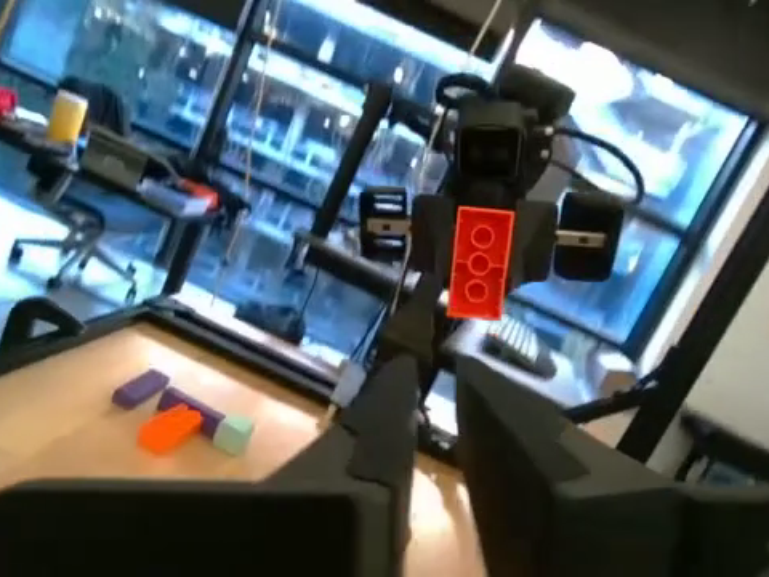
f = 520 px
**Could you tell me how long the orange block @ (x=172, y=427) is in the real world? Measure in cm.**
6.5 cm

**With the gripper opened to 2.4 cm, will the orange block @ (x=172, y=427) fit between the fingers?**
no

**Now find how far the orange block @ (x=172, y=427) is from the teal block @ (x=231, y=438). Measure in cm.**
6.3 cm

